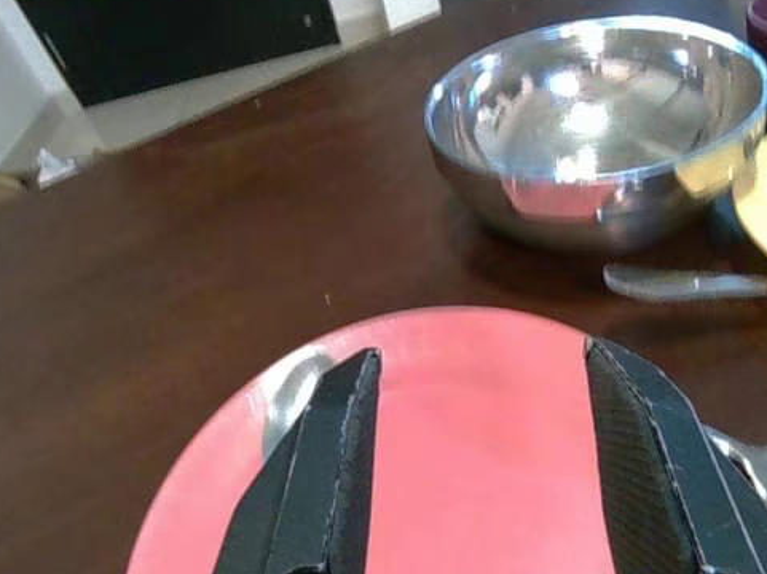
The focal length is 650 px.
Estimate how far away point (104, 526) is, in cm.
26.7
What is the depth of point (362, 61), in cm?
59.8
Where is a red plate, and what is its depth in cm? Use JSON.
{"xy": [491, 570], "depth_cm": 22.1}
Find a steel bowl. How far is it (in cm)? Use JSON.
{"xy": [587, 134], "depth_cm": 35.2}
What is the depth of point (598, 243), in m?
0.303
